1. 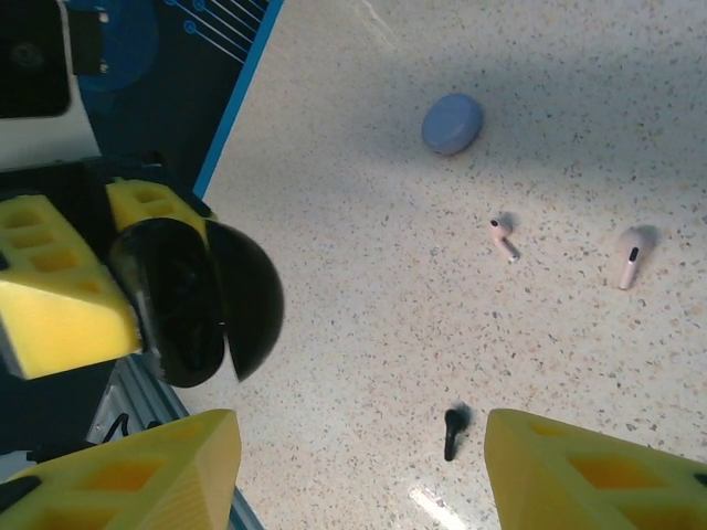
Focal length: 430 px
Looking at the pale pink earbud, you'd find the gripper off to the left in this shot.
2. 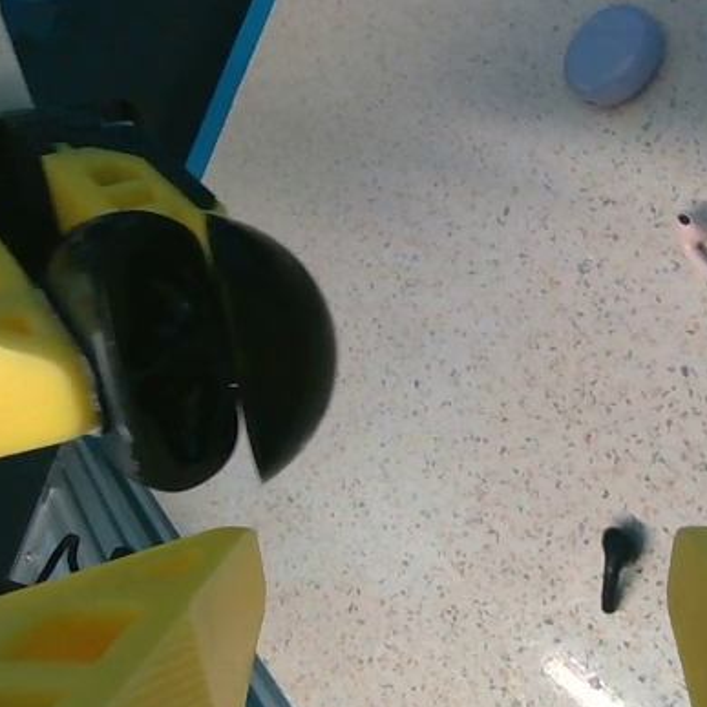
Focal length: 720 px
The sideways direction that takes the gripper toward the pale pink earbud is right.
